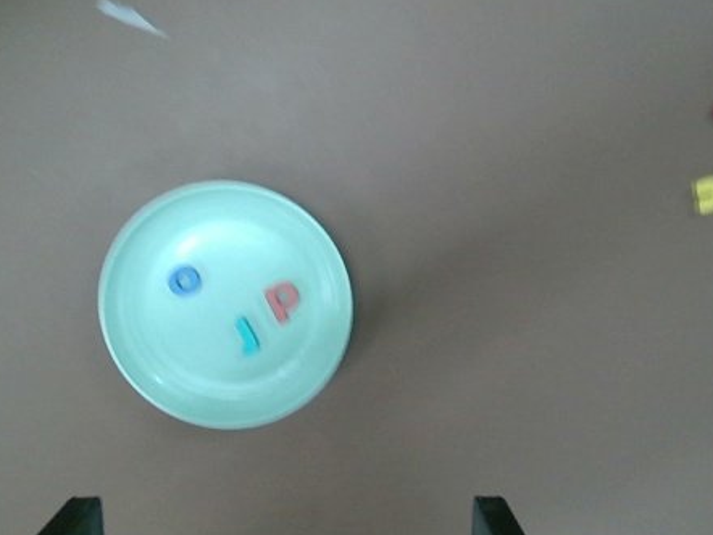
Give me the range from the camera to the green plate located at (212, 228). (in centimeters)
49.5
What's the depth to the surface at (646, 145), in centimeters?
52.8
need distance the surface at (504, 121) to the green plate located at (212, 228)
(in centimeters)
25.1
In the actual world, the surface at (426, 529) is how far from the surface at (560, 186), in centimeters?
32.3
